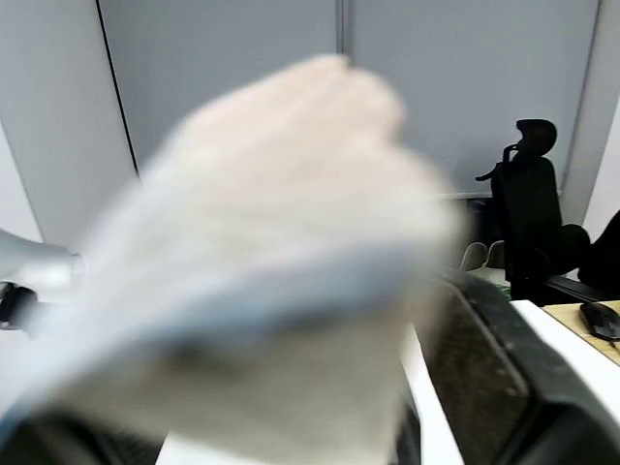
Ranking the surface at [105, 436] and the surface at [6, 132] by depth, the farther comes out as the surface at [6, 132].
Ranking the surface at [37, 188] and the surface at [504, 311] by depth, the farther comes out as the surface at [37, 188].
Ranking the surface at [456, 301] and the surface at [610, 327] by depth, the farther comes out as the surface at [610, 327].
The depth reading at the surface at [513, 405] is 52 millimetres.
